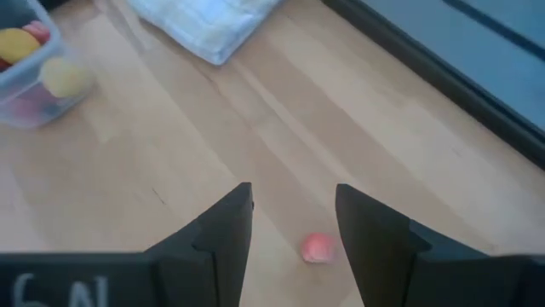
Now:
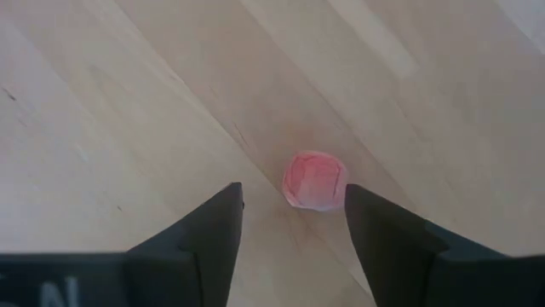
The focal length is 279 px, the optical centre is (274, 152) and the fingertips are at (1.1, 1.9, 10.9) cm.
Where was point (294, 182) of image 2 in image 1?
[308, 246]
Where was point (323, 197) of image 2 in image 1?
[323, 252]
